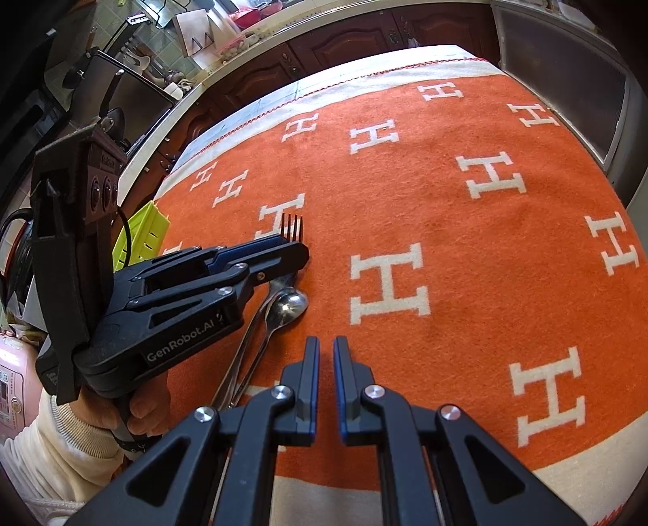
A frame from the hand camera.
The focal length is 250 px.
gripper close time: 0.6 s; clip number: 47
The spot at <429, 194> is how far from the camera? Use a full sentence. The camera depth at the spot at <429, 194> is 0.151 m.
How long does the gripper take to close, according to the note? The note gives a gripper close time of 0.6 s.
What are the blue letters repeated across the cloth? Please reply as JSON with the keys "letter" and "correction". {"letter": "H", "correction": "The letters are off-white, not blue."}
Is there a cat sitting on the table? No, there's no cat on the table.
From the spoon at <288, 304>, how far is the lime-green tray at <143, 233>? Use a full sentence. The spoon at <288, 304> and the lime-green tray at <143, 233> are 0.262 m apart.
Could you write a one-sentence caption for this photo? A hand-held gripper reaches toward metal cutlery on a patterned cloth in a kitchen.
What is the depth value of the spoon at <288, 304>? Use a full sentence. Measured from the camera, the spoon at <288, 304> is 0.157 m away.
